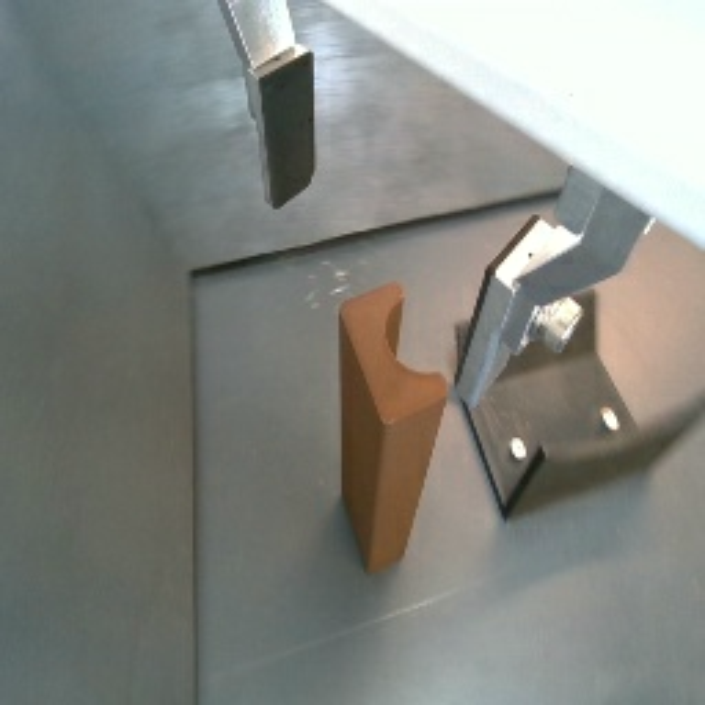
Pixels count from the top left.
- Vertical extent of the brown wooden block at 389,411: 15.1 cm
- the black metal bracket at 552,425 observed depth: 32.2 cm
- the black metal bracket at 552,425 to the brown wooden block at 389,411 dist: 21.4 cm
